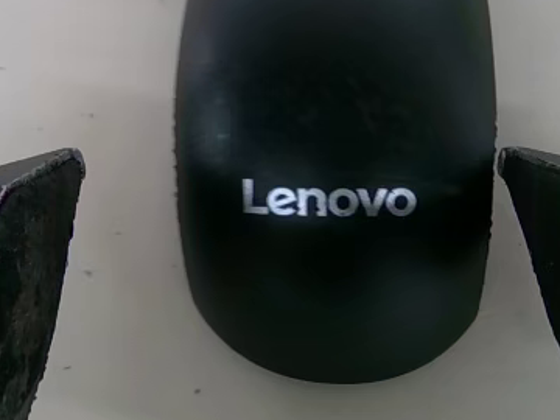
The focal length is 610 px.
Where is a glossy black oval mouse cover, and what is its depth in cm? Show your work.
Position in the image: (335, 97)
Endpoints: (176, 117), (493, 117)
Size in the image = 493 - 176 = 317 px
Actual size ≈ 5.3 cm
Depth = focal length · actual size / size in the image = 610 · 5.3 / 317 = 10.2 cm
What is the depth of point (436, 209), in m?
0.093
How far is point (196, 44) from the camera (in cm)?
11.2
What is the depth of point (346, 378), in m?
0.097
